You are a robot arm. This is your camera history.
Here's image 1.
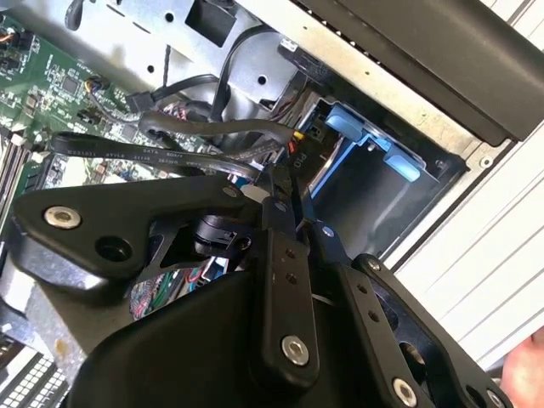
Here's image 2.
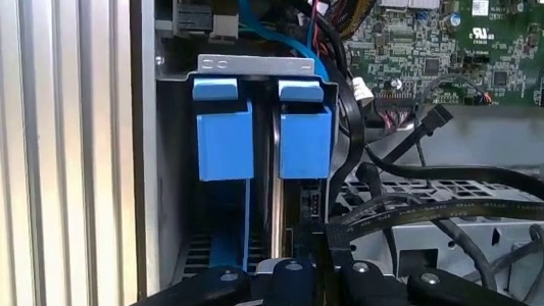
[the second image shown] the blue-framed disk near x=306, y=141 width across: 2.1 centimetres
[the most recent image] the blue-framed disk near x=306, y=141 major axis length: 3.8 centimetres
